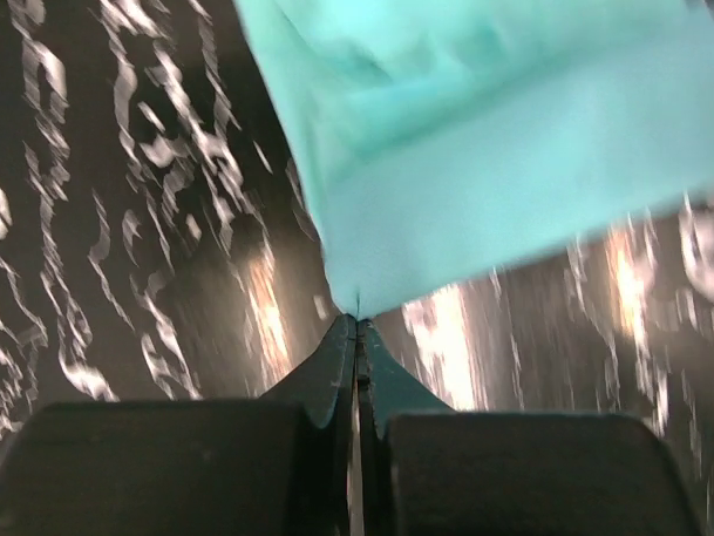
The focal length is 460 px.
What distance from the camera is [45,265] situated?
0.928 ft

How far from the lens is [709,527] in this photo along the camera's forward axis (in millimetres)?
287

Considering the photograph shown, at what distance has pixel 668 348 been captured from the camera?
0.274m

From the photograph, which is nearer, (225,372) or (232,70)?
(232,70)

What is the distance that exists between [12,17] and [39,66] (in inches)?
1.16

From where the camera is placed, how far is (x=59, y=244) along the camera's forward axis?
281 mm

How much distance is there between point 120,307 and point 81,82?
135 millimetres

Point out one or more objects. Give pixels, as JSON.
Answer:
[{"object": "mint shirt", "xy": [515, 142]}]

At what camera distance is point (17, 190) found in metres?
0.278

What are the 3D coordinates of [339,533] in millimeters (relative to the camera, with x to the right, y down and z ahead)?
(-3, 47, 79)

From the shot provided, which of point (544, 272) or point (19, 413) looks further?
point (19, 413)

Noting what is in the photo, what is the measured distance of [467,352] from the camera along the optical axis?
0.279 metres

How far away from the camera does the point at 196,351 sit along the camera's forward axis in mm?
286

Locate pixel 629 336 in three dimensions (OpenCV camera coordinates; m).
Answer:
(0.166, 0.042, 0.274)

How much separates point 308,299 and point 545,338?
0.147 metres

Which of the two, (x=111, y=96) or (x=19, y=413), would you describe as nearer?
(x=111, y=96)

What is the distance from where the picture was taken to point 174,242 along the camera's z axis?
0.278 m

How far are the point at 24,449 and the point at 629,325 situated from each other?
307 mm
